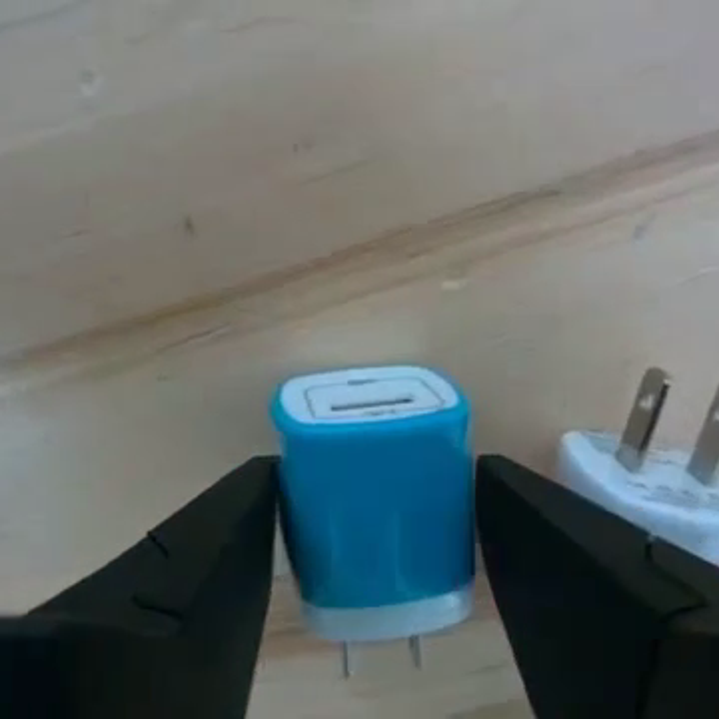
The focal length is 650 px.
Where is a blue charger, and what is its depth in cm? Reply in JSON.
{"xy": [374, 482], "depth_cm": 9.1}
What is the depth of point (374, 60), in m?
0.096
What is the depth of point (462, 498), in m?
0.094
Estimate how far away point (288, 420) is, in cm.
9.4
